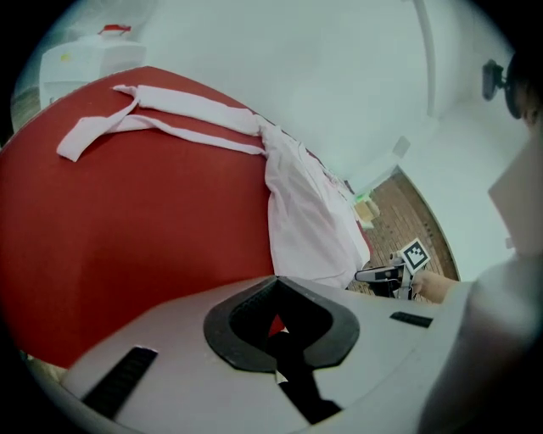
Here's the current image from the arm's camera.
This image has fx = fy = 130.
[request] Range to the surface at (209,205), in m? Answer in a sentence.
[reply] The depth of the surface at (209,205) is 0.138 m.
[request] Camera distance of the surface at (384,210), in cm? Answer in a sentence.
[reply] Measured from the camera, the surface at (384,210) is 128.7 cm away.
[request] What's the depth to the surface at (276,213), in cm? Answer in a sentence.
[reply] The estimated depth of the surface at (276,213) from the camera is 19.1 cm.
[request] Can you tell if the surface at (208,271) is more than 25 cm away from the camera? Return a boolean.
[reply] False
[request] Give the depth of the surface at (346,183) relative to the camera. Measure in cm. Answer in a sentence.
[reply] The surface at (346,183) lies at roughly 132.2 cm from the camera.
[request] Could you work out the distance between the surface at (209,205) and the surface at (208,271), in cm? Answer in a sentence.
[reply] The segment joining the surface at (209,205) and the surface at (208,271) has a length of 7.3 cm.
